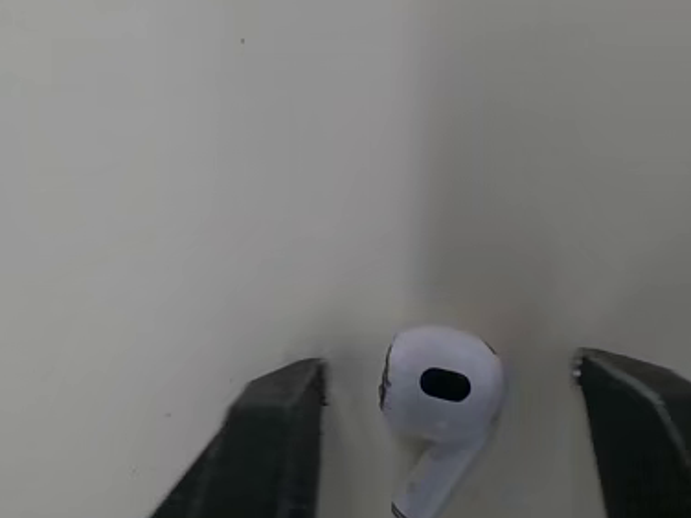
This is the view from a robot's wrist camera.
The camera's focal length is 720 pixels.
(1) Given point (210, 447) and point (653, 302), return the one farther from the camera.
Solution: Point (653, 302) is the farther one.
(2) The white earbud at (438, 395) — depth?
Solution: Its depth is about 3.8 in.
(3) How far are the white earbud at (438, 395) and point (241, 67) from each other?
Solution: approx 2.0 in
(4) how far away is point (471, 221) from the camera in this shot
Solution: It's about 3.8 in away.
